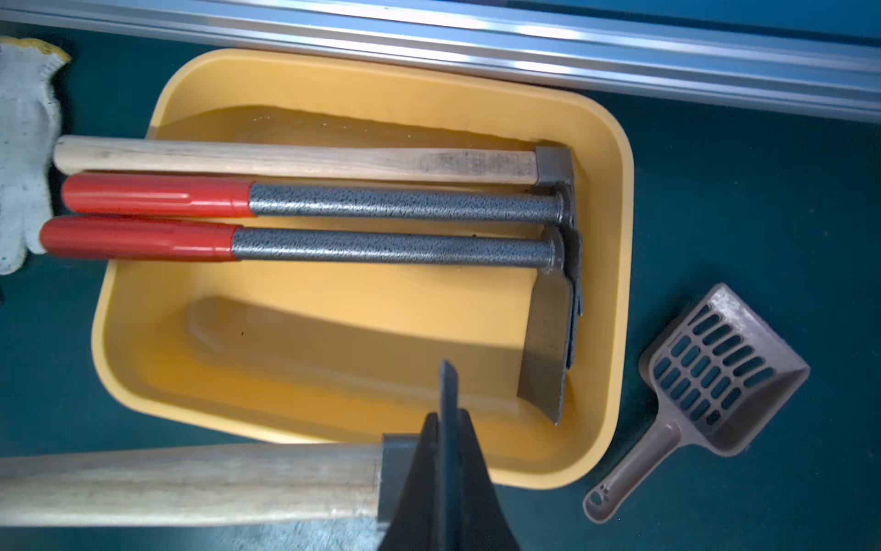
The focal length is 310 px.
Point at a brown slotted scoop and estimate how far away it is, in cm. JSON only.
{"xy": [725, 372], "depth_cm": 24.9}
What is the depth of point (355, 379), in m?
0.263
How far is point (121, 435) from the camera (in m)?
0.270
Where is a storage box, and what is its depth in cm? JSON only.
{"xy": [615, 267], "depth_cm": 20.2}
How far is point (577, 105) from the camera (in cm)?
21.3
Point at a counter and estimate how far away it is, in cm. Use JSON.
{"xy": [762, 214], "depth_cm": 27.1}
